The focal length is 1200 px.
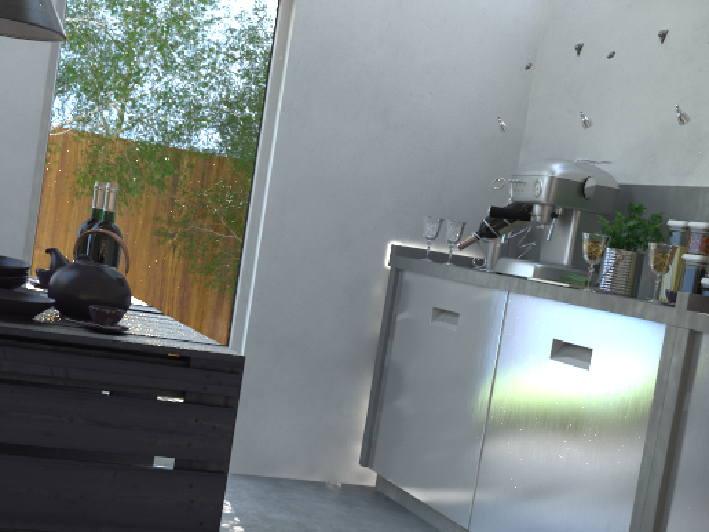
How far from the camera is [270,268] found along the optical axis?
17.0 feet

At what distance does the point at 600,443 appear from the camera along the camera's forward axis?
12.4 feet

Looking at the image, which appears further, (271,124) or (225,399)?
(271,124)

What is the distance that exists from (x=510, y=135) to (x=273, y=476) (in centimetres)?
188

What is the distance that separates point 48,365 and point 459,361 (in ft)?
7.87

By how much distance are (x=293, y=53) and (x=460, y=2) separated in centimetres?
82

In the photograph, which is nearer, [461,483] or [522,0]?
[461,483]

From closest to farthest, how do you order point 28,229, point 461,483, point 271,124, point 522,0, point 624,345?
point 624,345 → point 461,483 → point 28,229 → point 271,124 → point 522,0

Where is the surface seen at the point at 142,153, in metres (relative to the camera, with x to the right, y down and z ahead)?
(-0.88, -0.47, 5.01)

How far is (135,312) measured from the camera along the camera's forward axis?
3.40m

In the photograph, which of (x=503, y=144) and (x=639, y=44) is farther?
(x=503, y=144)

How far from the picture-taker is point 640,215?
14.8 ft

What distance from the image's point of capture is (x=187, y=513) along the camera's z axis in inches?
106

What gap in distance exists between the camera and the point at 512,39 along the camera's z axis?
5.53 metres

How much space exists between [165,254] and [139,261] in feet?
0.38

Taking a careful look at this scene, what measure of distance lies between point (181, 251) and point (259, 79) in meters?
0.81

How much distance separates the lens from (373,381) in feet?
17.6

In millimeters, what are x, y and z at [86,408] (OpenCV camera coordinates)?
(-592, 312, 2599)

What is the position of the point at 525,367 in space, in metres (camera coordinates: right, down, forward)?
(0.59, 0.36, 4.25)

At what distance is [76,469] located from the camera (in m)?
2.60

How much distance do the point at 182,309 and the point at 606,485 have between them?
2119 millimetres

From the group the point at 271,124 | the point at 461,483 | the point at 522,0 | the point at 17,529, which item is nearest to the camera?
the point at 17,529

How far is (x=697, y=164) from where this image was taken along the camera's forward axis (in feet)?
14.5
